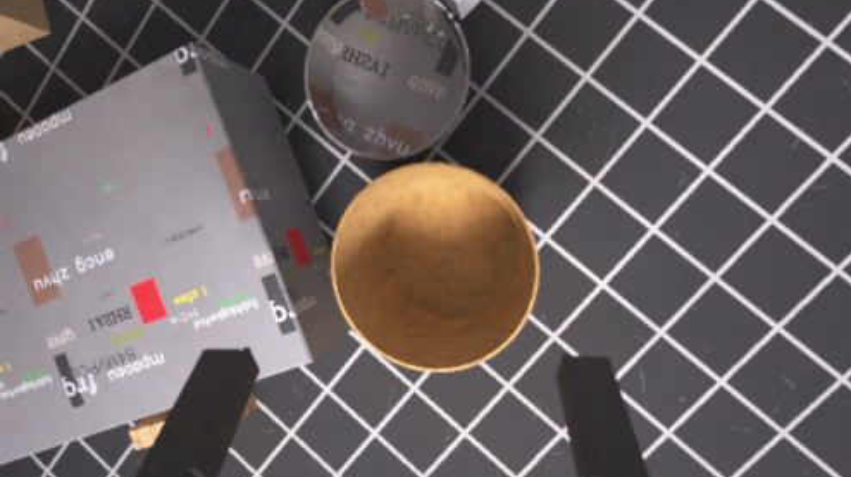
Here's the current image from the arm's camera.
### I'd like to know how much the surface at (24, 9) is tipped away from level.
90 deg

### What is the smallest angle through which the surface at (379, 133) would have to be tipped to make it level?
0 deg

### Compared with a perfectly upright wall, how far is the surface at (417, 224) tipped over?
90 deg

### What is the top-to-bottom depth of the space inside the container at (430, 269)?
0.046 meters

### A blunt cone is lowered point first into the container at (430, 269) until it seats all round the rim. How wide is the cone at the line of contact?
0.067 meters

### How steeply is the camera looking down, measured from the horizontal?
77 deg

